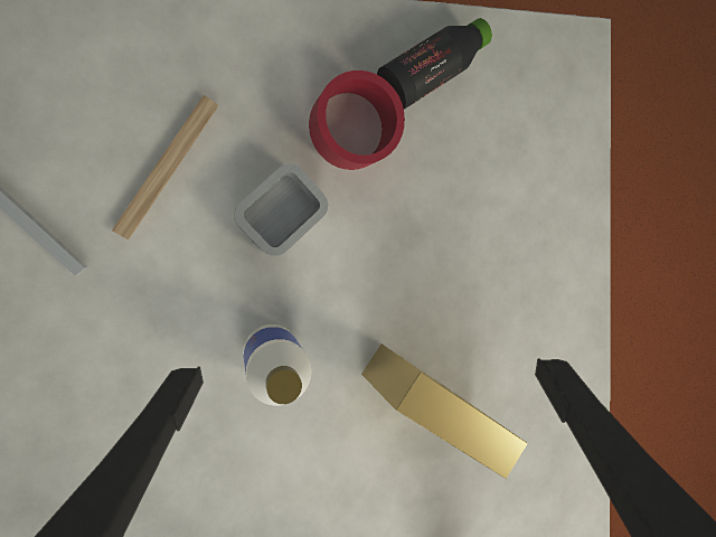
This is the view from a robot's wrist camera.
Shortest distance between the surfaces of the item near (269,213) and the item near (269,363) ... 8 cm
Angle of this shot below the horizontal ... 73°
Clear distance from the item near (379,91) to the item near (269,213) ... 3 cm
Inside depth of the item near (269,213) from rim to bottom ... 3 cm
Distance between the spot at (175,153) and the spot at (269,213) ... 11 cm
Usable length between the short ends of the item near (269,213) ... 7 cm
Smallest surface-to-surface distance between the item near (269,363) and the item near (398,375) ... 8 cm
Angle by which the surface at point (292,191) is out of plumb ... 89°
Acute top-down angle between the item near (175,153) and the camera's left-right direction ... 57°
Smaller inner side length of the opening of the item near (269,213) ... 5 cm
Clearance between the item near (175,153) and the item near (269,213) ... 7 cm
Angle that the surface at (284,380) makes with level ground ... 0°
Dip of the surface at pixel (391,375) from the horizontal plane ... 90°
